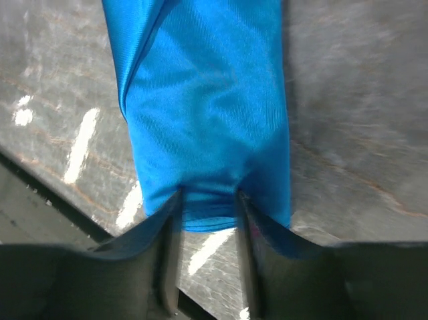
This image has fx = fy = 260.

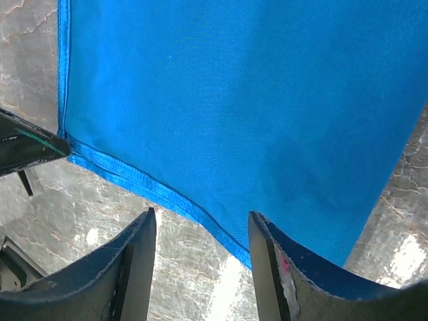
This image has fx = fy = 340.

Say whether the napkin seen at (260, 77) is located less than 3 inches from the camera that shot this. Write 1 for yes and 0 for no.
0
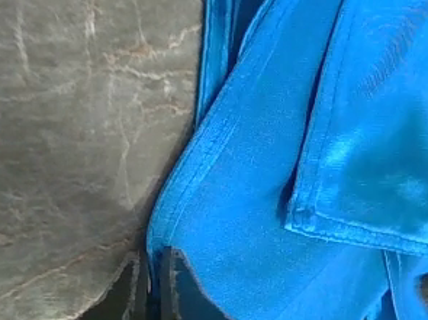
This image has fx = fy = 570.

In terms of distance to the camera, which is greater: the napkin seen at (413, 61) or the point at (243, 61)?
the napkin seen at (413, 61)
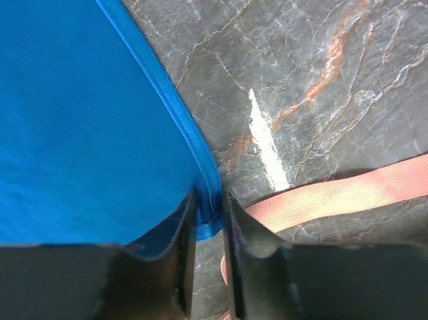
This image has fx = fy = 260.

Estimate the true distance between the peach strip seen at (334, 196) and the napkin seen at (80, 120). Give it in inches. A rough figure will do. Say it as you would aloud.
six inches
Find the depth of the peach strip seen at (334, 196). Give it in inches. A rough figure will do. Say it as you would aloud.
six inches
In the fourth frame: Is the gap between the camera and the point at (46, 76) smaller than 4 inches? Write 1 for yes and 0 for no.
0
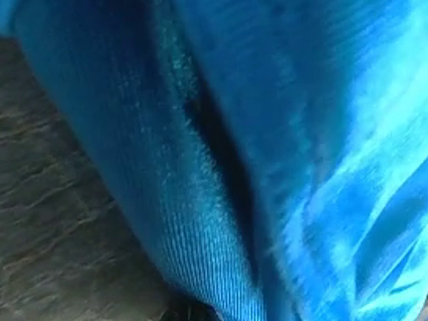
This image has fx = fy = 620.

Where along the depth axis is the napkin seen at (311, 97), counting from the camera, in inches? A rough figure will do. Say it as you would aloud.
three inches
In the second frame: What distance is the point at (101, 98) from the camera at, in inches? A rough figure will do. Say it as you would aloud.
ten inches
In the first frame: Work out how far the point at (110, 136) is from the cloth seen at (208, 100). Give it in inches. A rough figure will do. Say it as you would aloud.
three inches
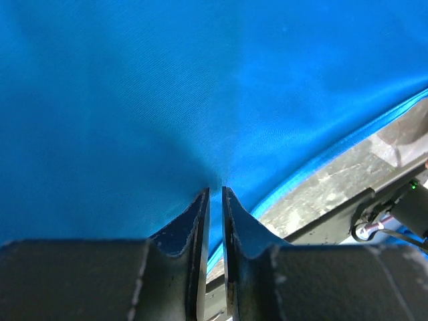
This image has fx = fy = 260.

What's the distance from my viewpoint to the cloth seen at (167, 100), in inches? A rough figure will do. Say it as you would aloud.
four inches
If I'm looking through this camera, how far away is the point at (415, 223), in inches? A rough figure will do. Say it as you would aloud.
fourteen inches
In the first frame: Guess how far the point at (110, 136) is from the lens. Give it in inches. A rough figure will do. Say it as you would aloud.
seven inches
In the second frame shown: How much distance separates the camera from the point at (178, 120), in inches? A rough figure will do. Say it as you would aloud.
nine inches
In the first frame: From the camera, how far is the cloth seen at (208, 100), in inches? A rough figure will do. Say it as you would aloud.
five inches
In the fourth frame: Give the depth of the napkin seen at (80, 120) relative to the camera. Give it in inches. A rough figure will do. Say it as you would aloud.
five inches
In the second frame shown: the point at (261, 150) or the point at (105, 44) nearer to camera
the point at (261, 150)
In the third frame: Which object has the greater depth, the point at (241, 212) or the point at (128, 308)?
the point at (241, 212)
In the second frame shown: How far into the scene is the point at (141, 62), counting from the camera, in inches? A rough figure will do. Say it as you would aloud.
nine inches
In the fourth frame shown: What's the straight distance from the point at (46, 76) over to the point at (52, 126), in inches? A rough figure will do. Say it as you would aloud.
one inch
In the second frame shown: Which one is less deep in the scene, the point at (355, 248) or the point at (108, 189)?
the point at (355, 248)
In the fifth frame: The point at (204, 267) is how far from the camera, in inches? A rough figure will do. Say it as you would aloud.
four inches
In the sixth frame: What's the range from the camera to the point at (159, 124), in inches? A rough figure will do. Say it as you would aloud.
five inches
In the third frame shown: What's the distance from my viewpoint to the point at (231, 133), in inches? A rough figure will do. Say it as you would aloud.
six inches
